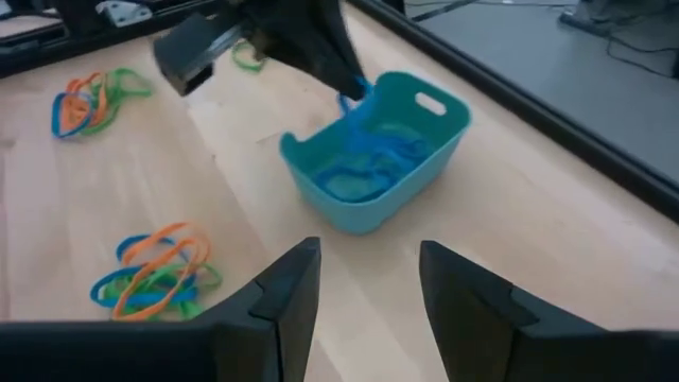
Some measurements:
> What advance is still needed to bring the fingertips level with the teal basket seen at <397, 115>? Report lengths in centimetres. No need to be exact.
Close to 26 cm.
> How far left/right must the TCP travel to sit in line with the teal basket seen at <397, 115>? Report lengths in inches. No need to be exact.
2 in to the right to line up with the teal basket seen at <397, 115>.
